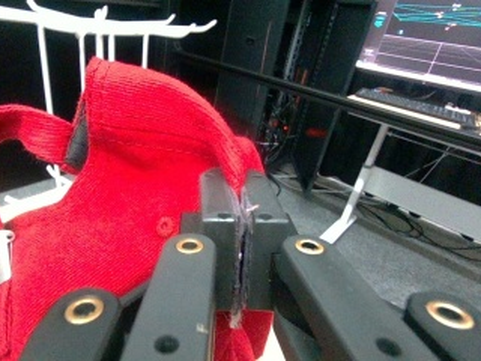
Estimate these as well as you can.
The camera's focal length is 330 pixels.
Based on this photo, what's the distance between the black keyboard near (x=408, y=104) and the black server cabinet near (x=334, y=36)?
69.2cm
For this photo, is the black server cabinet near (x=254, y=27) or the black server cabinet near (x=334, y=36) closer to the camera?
The black server cabinet near (x=254, y=27)
